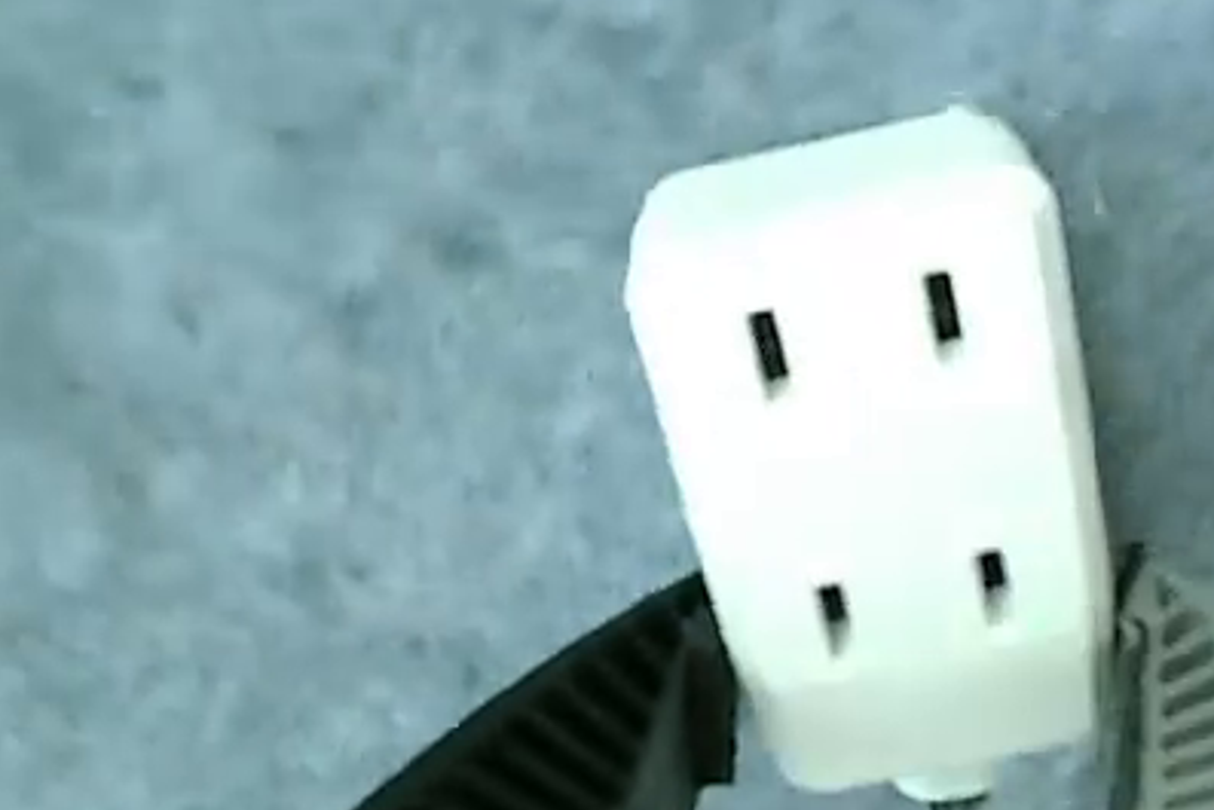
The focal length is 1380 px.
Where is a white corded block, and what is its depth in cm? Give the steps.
Pixel: (851, 301)
Endpoints: (687, 514), (1090, 422)
Size in the image = √((1090 - 687)² + (514 - 422)²) = 413 px
Actual size ≈ 3.1 cm
Depth = focal length × actual size / size in the image = 1380 × 3.1 / 413 = 10.4 cm
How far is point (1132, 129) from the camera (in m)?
0.106
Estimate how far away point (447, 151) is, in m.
0.103
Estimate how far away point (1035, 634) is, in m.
0.108
